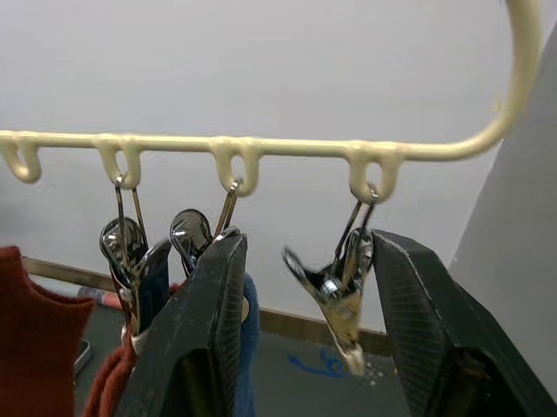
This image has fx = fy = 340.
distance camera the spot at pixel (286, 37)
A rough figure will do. That's 727 millimeters.
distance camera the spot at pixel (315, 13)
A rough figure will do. That's 698 millimeters.
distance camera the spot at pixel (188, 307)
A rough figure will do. That's 68 millimeters.
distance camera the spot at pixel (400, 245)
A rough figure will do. That's 86 millimeters.
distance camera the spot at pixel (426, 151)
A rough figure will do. That's 128 millimeters.
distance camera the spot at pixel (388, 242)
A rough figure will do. That's 91 millimeters.
